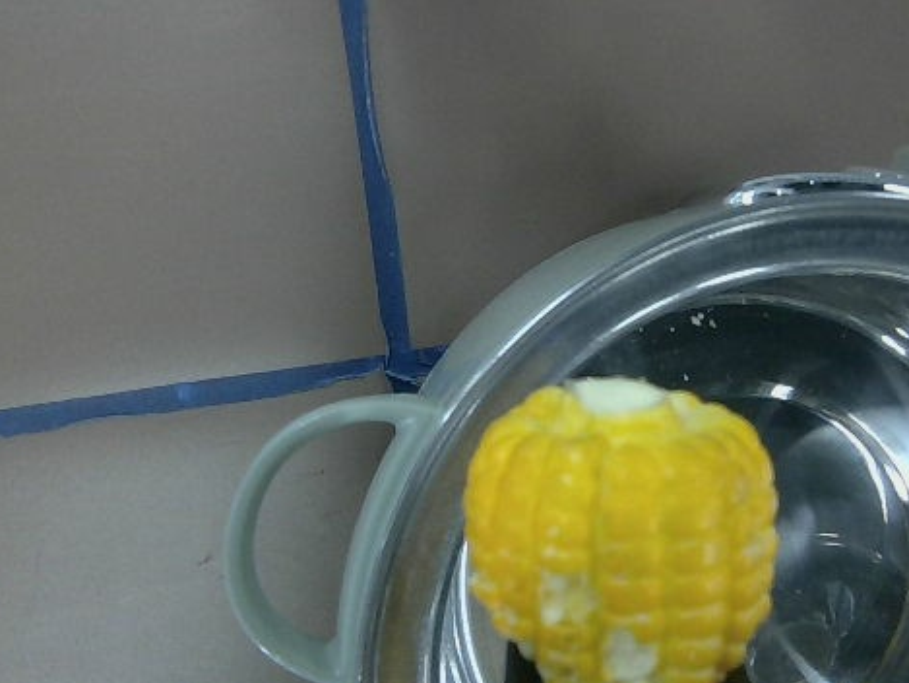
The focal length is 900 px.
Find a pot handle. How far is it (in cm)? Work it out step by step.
Location: (322, 660)
Edge pixels: (273, 659), (355, 398)
Apparent size = sqrt((355 - 273)^2 + (659 - 398)^2) = 274 px
Actual size: about 6.5 cm
Depth = focal length * actual size / apparent size = 900 * 6.5 / 274 = 21.4 cm
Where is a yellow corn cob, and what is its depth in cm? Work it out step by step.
Location: (621, 503)
Edge pixels: (473, 591), (768, 591)
Apparent size = 768 - 473 = 295 px
Actual size: about 4.2 cm
Depth = focal length * actual size / apparent size = 900 * 4.2 / 295 = 12.8 cm
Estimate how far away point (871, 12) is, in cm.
35.1
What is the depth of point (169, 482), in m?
0.331
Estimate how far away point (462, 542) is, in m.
0.215
